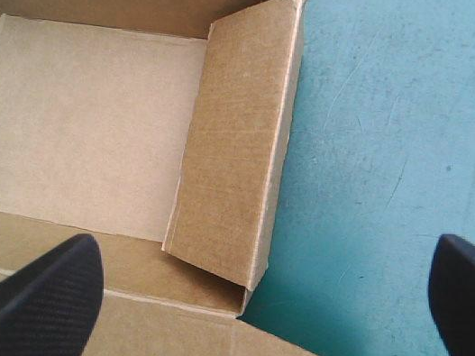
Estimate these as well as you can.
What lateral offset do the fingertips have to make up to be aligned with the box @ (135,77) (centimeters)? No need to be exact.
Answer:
It comes to 11 cm left.
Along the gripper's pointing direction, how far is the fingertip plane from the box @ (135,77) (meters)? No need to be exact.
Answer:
Something like 0.29 m.
